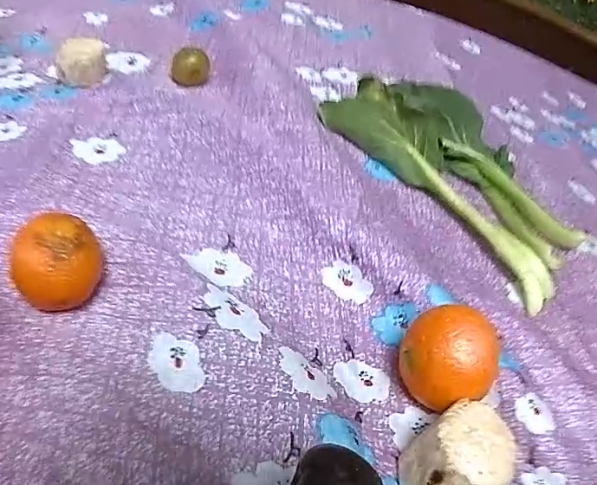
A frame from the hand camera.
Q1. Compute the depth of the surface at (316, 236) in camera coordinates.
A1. 227 millimetres from the camera.

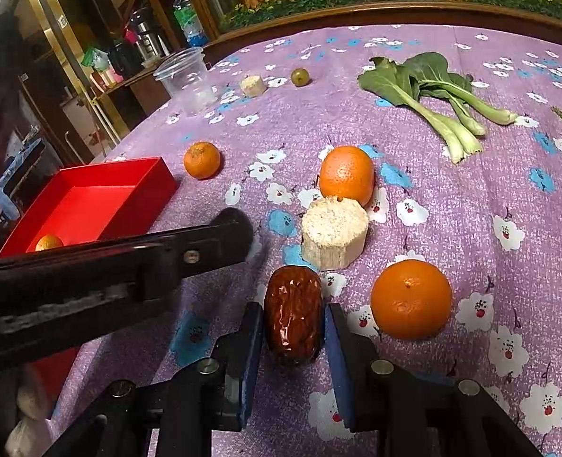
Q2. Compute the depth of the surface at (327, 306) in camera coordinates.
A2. 115 millimetres from the camera.

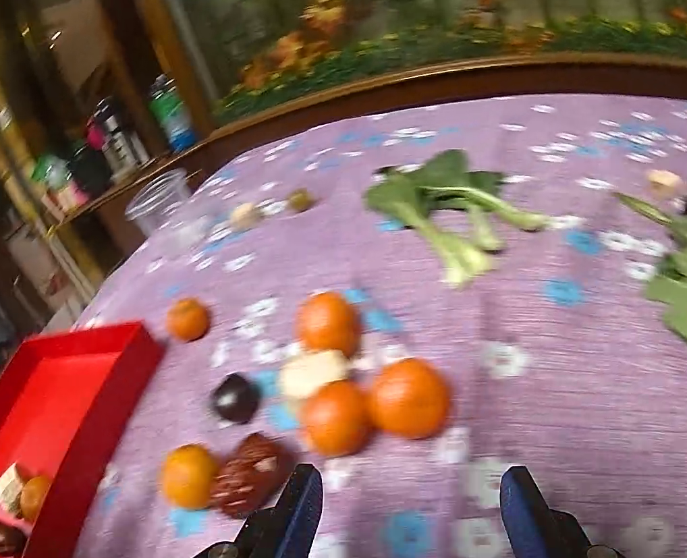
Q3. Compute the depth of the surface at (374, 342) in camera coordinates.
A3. 220 millimetres from the camera.

